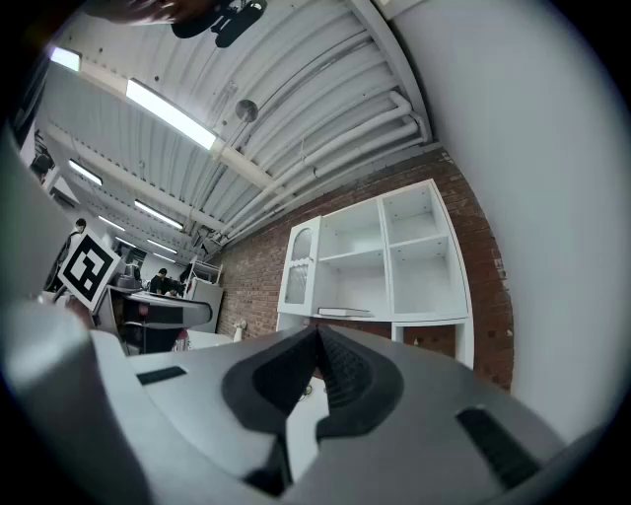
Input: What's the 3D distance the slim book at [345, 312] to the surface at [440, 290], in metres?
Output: 0.503
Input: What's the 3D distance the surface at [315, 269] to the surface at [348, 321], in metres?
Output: 0.424
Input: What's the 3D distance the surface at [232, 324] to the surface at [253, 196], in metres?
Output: 2.098
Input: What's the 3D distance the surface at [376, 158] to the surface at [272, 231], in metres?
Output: 1.646
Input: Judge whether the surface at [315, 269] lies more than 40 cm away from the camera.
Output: Yes
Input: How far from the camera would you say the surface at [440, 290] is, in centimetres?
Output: 62.1
